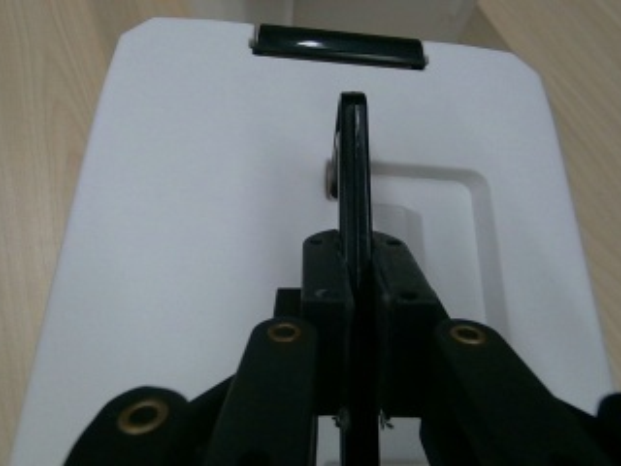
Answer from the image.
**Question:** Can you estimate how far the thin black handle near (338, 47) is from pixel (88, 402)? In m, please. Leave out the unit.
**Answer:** 0.14

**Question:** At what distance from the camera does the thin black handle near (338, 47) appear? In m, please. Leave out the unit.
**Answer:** 0.16

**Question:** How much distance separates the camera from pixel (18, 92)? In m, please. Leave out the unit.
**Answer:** 0.28

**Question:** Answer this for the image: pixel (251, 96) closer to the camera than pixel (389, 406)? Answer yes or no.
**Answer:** No.

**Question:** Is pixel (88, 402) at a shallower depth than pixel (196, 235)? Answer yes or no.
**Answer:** Yes.

